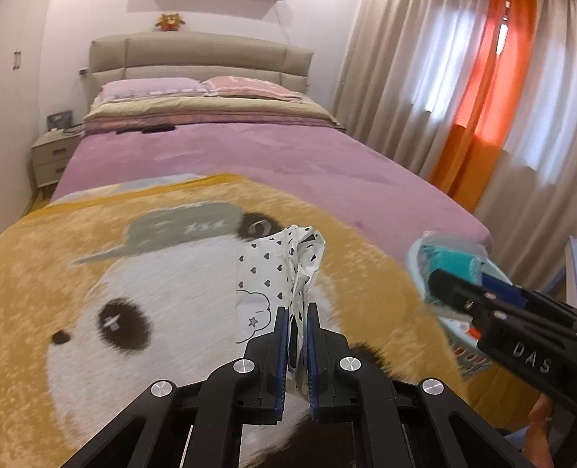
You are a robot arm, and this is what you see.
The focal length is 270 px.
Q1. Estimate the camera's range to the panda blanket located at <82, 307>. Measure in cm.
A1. 17.4 cm.

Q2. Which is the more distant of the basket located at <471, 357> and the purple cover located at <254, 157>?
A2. The purple cover.

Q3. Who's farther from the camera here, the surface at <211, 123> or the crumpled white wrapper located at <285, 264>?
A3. The surface at <211, 123>.

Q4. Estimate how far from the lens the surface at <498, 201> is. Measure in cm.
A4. 140.9 cm.

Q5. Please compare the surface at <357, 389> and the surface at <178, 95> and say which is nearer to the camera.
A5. The surface at <357, 389>.

